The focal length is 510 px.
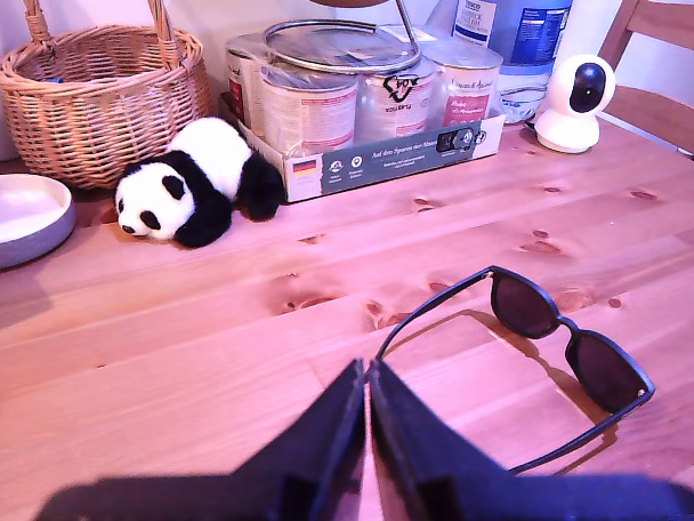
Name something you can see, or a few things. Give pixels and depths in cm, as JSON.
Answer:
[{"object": "sunglasses", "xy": [524, 305], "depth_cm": 37.5}, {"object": "table", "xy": [182, 325], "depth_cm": 36.5}]

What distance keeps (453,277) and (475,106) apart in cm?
26.5

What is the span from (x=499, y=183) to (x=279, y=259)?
0.894 feet

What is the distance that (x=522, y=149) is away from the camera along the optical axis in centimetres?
63.1

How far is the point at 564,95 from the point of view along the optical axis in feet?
2.19

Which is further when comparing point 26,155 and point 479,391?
point 26,155

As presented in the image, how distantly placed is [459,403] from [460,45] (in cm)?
48.1

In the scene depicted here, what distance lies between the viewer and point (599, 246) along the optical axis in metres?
0.48

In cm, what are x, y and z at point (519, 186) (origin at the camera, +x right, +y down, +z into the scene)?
(18.7, -8.0, 55.9)

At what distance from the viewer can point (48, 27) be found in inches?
21.67

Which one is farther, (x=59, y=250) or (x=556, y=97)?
(x=556, y=97)

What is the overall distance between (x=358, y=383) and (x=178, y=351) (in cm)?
26.2

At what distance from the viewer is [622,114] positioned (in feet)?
2.89

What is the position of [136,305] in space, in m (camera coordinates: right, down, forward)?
(-0.153, 0.033, 0.377)

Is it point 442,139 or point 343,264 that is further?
point 442,139

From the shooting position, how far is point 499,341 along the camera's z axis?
0.38 metres

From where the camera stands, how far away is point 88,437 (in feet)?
0.97

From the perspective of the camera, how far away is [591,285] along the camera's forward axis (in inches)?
17.19
